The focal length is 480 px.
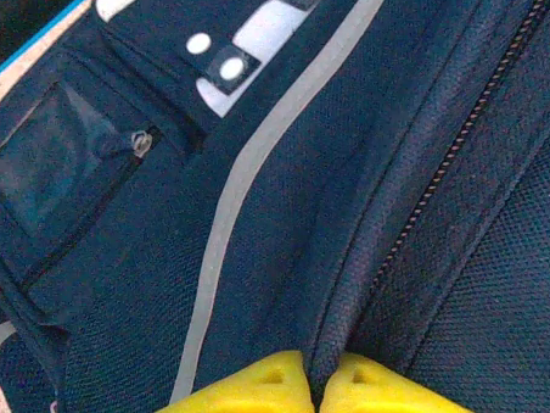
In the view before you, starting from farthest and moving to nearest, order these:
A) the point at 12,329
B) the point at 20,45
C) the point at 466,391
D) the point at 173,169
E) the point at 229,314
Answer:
the point at 20,45, the point at 12,329, the point at 173,169, the point at 229,314, the point at 466,391

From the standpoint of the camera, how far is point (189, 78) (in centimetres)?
26.7

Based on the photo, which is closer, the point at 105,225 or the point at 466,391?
the point at 466,391

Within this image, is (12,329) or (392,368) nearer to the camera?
(392,368)

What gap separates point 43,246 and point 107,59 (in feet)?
0.38

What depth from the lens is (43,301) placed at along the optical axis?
0.25 metres

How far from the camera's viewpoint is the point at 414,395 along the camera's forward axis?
7.2 cm

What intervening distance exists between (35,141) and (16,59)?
0.688 ft

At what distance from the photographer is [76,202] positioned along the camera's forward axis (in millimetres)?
266

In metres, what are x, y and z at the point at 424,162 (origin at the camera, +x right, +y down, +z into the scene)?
(0.025, -0.007, 0.077)

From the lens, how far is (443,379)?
0.08m

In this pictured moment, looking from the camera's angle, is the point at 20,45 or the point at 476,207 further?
the point at 20,45

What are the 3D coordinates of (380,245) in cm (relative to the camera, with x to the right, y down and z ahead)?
(1.7, 0.6, 7.7)

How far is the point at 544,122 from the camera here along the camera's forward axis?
0.255 feet

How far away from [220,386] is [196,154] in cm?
16.2

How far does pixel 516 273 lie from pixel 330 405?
37 millimetres

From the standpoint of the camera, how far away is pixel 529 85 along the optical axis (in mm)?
78

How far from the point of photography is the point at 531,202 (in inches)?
3.03

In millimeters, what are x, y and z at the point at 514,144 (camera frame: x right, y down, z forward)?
(41, -11, 78)

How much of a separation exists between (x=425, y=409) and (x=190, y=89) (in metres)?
0.23

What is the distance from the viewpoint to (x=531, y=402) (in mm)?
71

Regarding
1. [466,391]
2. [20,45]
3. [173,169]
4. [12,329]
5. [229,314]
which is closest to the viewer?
[466,391]
